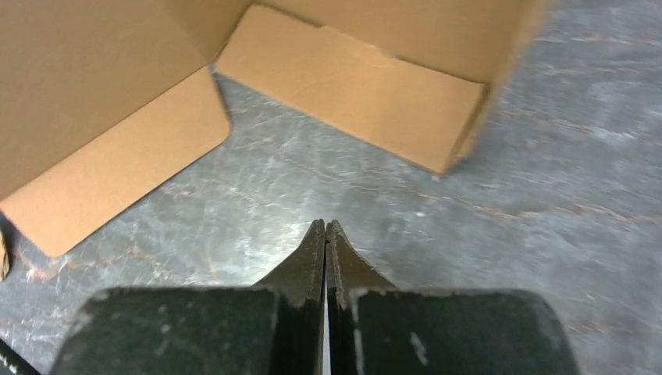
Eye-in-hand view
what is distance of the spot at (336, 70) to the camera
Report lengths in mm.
The depth is 229mm.
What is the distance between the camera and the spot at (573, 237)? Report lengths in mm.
It's 176mm away.
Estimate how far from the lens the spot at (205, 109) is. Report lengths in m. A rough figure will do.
Approximately 0.24m.
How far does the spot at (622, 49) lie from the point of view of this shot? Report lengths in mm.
Close to 197mm.
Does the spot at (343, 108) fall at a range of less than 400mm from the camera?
yes
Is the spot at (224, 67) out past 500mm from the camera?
no
